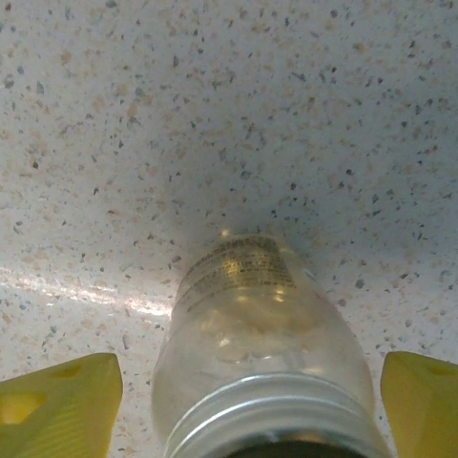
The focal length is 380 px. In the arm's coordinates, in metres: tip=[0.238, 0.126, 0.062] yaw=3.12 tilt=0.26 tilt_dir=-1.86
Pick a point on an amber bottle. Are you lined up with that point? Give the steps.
Amber bottle: at (249, 315)
Going straight down, the gripper lands at: (240, 296)
Offset right in the picture ≈ 0.000 m
Offset up in the picture ≈ 0.015 m (measured parallel to the ground, though from here the point appears below the landing spot)
Picture right, in the arm's axes = (cos(yaw), sin(yaw)) = (cos(3.12), sin(3.12)) = (-1.000, 0.022)
Picture up, in the arm's axes = (-sin(yaw), cos(yaw)) = (-0.022, -1.000)
Move = offset right * picture right + offset up * picture up = 0.000 * (-1.000, 0.022) + 0.015 * (-0.022, -1.000) = (0.000, -0.015) m
Goal = tip + move = (0.238, 0.126) + (0.000, -0.015) = (0.238, 0.111) m
Distance to move = sqrt(0.000^2 + (-0.015)^2) = 0.015 m
Lined up (within 0.02 m)? 0.015 < 0.02, so yes
